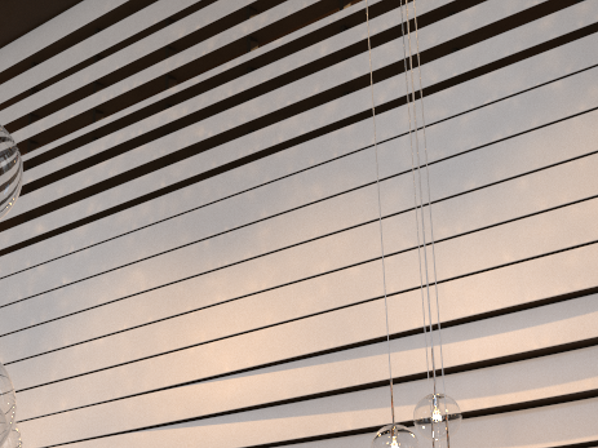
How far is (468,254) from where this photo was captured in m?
4.75

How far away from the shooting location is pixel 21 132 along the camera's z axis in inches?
279

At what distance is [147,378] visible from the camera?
572 centimetres

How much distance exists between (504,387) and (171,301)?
6.18 feet

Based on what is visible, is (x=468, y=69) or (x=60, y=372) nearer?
(x=468, y=69)

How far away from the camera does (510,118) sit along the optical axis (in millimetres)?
4808

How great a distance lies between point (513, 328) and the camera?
4.59 metres

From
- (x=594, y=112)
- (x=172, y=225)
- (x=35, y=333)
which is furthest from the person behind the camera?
(x=35, y=333)

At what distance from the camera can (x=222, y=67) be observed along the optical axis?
19.8 ft

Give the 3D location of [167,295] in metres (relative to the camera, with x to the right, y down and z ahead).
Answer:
(-0.67, 0.36, 5.79)

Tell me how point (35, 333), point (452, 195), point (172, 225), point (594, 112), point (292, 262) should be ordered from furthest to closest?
point (35, 333)
point (172, 225)
point (292, 262)
point (452, 195)
point (594, 112)

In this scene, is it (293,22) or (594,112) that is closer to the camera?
(594,112)

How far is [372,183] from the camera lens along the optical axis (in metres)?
5.20

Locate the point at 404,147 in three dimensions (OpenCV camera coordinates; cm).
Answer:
(47, -33, 511)

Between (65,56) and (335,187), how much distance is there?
2.52 metres

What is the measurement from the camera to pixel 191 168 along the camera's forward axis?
19.4ft

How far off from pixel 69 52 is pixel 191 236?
1871mm

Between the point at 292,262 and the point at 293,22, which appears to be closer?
the point at 292,262

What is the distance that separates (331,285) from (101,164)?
1863 millimetres

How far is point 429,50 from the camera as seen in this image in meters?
5.21

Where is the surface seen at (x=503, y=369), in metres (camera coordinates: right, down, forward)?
(0.83, 0.60, 4.66)

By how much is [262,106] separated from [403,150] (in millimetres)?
925

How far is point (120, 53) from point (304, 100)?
5.15 ft
